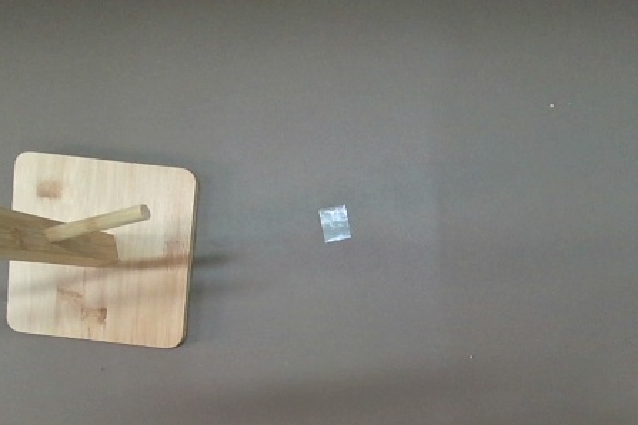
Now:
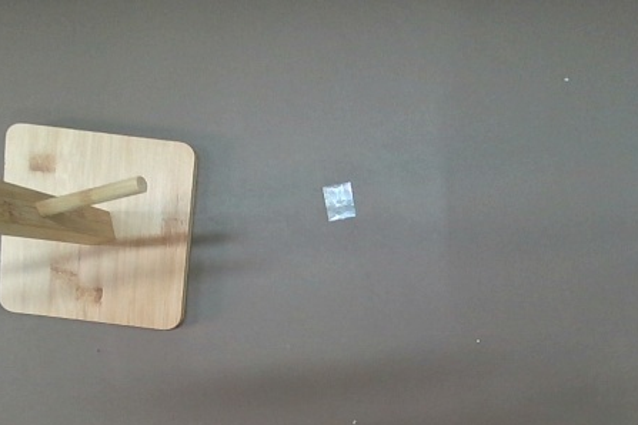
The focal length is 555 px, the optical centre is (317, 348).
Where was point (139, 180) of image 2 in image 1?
[142, 208]
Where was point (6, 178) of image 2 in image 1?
[15, 205]
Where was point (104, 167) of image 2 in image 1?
[109, 193]
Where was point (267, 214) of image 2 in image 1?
[265, 236]
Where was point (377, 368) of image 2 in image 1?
[373, 384]
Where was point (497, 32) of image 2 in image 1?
[484, 61]
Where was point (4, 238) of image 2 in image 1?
[13, 263]
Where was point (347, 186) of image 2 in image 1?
[342, 208]
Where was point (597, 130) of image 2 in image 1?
[582, 153]
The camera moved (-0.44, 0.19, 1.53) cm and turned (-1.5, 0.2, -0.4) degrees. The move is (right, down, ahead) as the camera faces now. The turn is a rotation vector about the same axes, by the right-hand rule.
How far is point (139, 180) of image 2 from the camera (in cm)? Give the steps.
Same point in image 1: (142, 208)
Lens distortion: small
With the camera's turn undone = (142, 208) rotated by (1.5, -0.2, 0.4) degrees = (140, 191)
Shift in y = 191 - 180 = 11 px
Pixels from centre = 191 - 348 = -157 px
Depth = (focal length × move down - pixels from centre × move ahead) / shift = (555 × 0.19 - (-157) × 1.53) / 11 = (105.45 - (-240.21)) / 11 = 345.66 / 11 = 31.4 cm
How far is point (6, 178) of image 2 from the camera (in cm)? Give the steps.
Same point in image 1: (15, 205)
Lens distortion: small
With the camera's turn undone = (15, 205) rotated by (1.5, -0.2, 0.4) degrees = (11, 187)
Shift in y = 187 - 178 = 9 px, too small to triangulate
Estimated depth ≈ 47.4 cm
